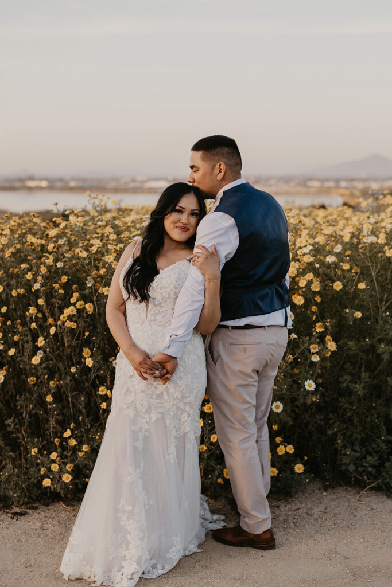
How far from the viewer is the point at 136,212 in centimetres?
791

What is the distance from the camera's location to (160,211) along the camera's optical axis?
10.4 ft

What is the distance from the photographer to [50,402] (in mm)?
4035

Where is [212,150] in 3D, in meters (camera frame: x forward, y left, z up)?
(3.20, -0.09, 0.78)

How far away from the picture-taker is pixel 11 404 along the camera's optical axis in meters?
4.36

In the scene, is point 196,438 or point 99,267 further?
point 99,267

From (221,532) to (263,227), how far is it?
181cm

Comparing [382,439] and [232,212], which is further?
[382,439]

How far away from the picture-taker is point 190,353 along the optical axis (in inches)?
124

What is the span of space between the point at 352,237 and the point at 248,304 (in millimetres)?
1727

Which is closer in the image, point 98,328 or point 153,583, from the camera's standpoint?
point 153,583

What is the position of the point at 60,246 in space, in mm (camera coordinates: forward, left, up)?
(4277, 982, 343)

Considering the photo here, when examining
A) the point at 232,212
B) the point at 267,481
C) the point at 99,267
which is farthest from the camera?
the point at 99,267

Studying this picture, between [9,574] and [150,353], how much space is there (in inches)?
55.4

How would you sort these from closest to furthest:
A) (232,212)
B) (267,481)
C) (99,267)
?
1. (232,212)
2. (267,481)
3. (99,267)

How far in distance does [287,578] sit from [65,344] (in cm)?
198

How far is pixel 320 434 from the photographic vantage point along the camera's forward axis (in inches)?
165

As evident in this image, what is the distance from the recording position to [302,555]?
3.32 meters

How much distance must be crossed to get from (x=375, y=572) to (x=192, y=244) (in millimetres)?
2012

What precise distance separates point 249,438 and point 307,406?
3.26ft

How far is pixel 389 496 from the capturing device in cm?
398

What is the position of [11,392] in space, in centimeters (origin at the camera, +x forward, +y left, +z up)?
(429, 134, -72)

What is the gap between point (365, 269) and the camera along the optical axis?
425 centimetres
